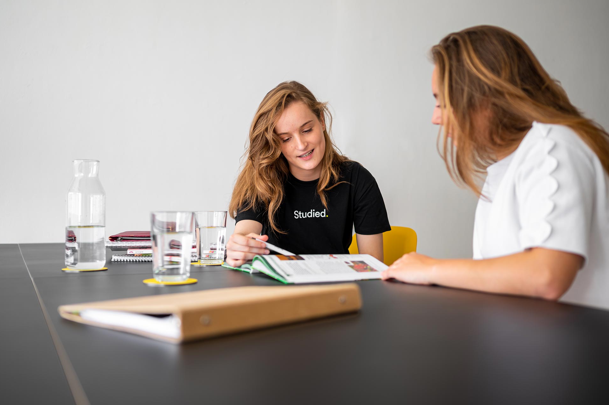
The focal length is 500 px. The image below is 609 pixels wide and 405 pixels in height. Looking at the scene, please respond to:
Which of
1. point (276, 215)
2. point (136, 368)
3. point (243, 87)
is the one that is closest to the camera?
point (136, 368)

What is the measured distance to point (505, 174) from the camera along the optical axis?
108 cm

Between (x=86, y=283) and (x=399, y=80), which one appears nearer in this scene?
(x=86, y=283)

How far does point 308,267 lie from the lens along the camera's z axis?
3.82 ft

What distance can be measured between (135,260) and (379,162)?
2.45 metres

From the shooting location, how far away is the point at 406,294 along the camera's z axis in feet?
2.87

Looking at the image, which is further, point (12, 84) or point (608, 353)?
point (12, 84)

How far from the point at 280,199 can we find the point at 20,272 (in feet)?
3.31

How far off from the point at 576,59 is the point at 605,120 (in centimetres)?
60

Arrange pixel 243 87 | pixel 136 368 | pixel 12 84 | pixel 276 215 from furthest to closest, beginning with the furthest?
pixel 243 87 > pixel 12 84 > pixel 276 215 > pixel 136 368

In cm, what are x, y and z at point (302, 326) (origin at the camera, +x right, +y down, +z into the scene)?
(0, 15, 61)

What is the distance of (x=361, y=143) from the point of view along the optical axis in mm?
3592

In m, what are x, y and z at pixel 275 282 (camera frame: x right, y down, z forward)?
(-0.06, 0.17, 1.08)

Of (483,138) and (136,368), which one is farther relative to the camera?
(483,138)

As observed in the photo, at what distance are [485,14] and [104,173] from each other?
305cm

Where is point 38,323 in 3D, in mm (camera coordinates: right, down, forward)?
(-354, 161, 669)

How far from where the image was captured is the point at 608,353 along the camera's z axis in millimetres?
497

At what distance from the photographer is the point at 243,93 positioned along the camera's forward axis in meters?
3.35

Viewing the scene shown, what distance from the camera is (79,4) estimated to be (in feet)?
9.68

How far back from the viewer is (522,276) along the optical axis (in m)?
0.86

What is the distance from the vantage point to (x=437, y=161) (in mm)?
3767

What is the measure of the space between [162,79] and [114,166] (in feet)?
2.04

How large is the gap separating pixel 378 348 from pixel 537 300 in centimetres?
42
